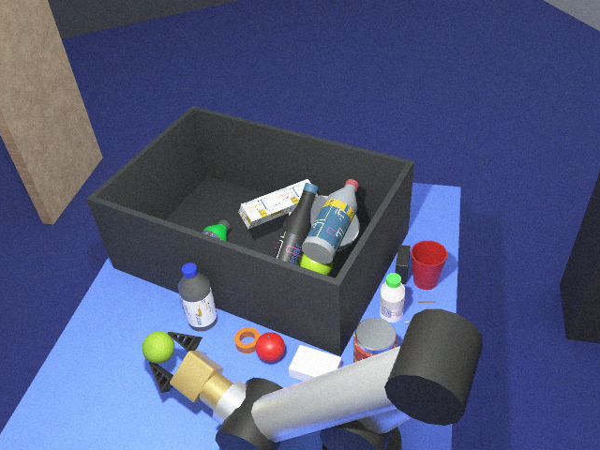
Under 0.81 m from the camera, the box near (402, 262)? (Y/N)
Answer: N
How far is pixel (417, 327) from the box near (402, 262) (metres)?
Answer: 0.51 m
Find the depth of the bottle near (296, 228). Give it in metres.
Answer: 1.27 m
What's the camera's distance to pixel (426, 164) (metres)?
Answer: 2.87 m
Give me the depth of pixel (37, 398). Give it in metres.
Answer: 1.20 m
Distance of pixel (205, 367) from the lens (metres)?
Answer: 1.10 m
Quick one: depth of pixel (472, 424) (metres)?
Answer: 1.89 m
